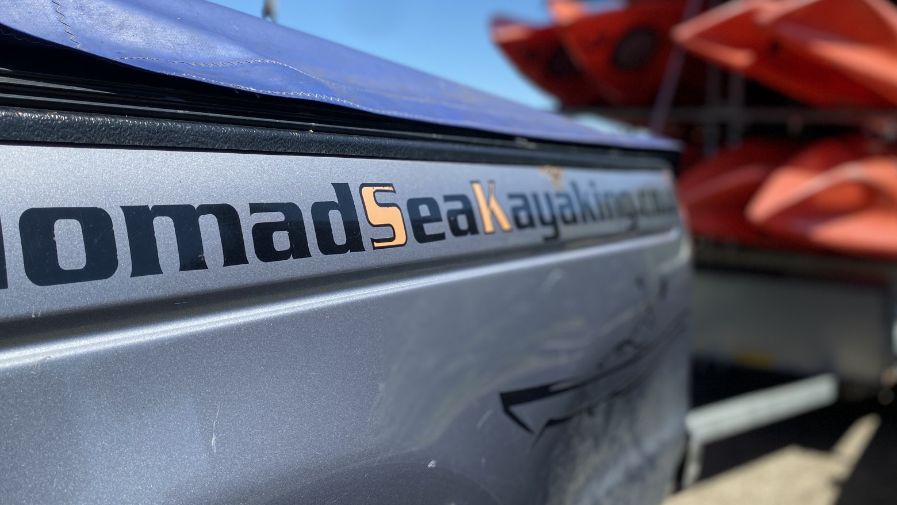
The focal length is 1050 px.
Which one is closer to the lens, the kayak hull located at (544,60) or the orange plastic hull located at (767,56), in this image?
The orange plastic hull.

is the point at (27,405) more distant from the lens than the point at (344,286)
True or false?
False.

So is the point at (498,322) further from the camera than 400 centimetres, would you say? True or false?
False.

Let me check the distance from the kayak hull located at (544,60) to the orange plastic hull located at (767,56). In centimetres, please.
Around 119 centimetres.

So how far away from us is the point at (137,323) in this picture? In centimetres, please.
Around 124 centimetres.

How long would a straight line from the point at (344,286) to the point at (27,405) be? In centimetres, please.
Around 41 centimetres.

